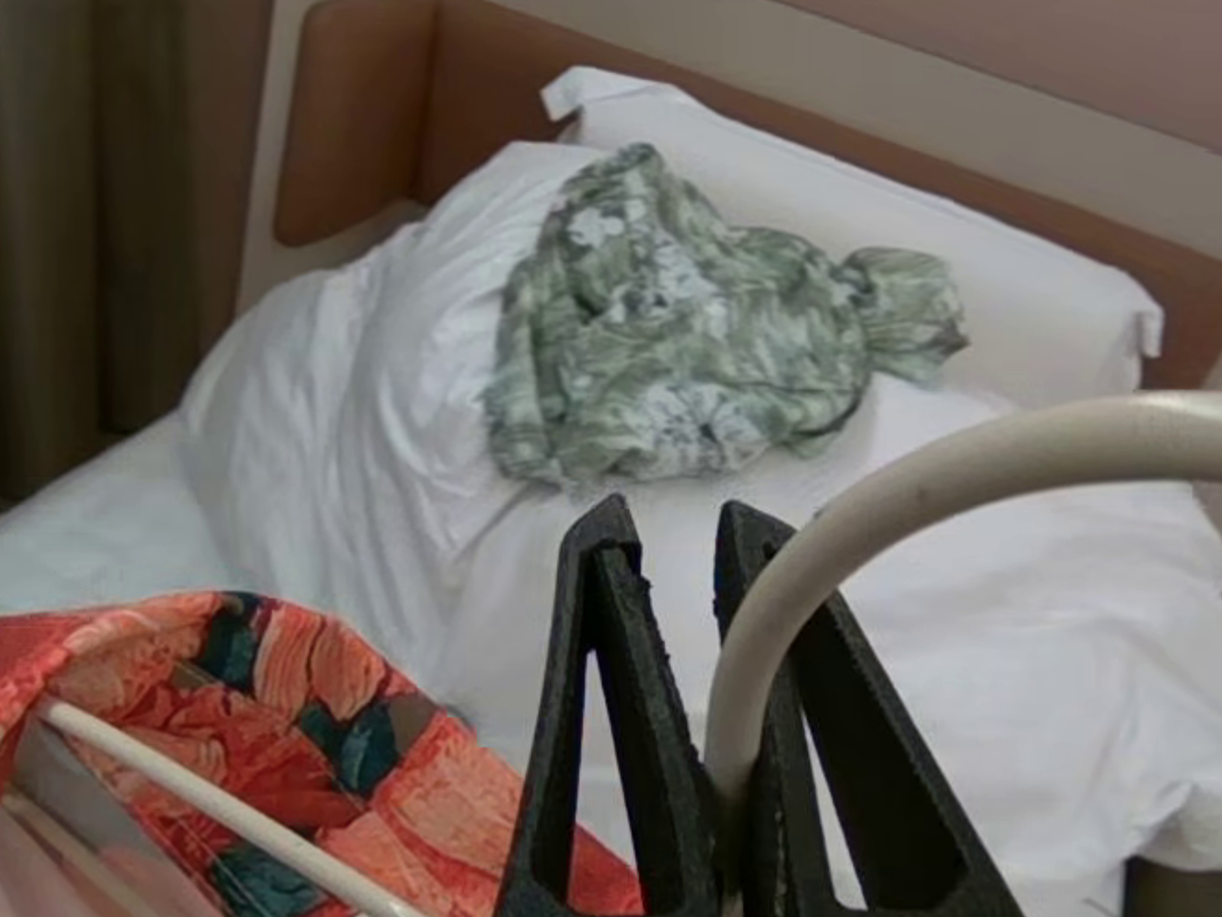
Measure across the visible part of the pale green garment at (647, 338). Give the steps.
True span ≈ 31.3 cm
Opposite edges: (503, 281), (848, 418)
Span in the image = √((848 − 503)² + (418 − 281)²) = 371 px
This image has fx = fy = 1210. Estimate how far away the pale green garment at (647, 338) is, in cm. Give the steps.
Distance from the camera = focal length × true span / span in the image = 1210 × 31.3 / 371 = 102.1 cm
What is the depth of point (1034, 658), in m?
1.03
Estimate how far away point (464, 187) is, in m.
1.19
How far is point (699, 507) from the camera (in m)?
0.98
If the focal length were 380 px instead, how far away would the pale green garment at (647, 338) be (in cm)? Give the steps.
Distance from the camera = focal length × true span / span in the image = 380 × 31.3 / 371 = 32.1 cm
